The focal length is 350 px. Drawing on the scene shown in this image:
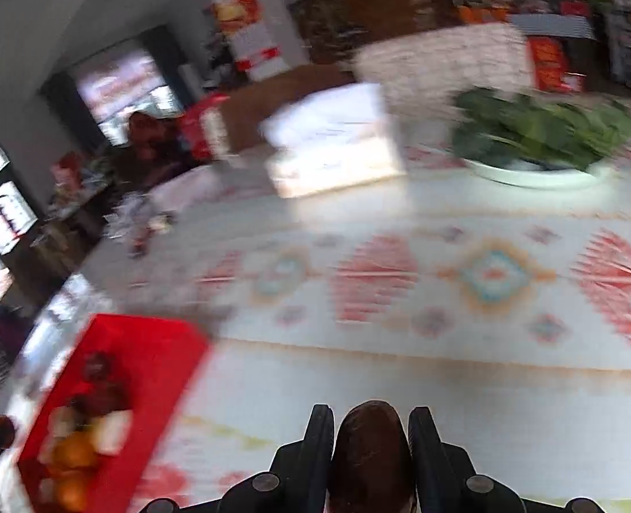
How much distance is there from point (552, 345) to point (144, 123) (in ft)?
12.92

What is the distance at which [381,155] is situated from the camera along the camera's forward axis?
1.198ft

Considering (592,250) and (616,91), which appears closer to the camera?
(592,250)

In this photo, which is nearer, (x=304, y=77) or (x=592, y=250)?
(x=592, y=250)

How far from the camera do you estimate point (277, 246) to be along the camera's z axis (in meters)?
0.37

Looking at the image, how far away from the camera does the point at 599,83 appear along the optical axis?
2.22 m

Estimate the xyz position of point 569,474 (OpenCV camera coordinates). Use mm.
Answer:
(113, 94, 104)

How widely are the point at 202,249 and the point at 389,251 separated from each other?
0.27 meters

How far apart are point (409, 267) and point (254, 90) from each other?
85.5cm

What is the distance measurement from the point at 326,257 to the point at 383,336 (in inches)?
4.42

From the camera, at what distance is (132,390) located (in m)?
0.29

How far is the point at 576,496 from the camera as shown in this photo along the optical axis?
0.10m

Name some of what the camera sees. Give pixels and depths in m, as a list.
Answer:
- bench (544, 387): 0.143 m
- dark fruit (370, 473): 0.084 m

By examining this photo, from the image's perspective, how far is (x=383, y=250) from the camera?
286mm

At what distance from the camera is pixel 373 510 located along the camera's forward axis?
0.245 ft

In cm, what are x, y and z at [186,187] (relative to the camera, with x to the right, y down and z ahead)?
(-30.6, -17.2, 78.7)

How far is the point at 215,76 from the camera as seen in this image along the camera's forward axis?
8.945 feet

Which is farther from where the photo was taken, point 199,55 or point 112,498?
point 199,55
